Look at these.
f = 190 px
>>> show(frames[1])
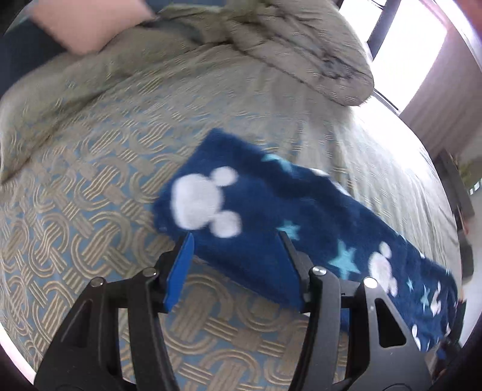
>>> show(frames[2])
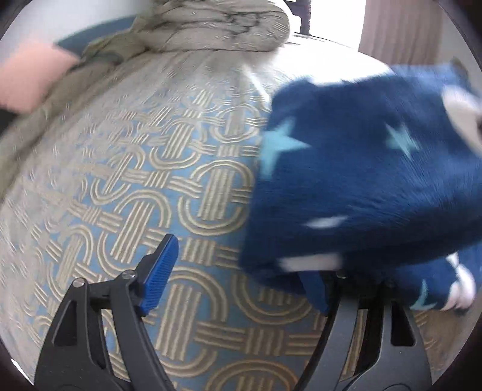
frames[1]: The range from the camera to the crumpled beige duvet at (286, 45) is 0.54 meters.
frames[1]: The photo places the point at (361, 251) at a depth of 0.22 meters.
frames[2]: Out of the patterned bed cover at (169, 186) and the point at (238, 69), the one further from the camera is the point at (238, 69).
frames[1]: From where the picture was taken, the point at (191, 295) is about 0.16 meters away.
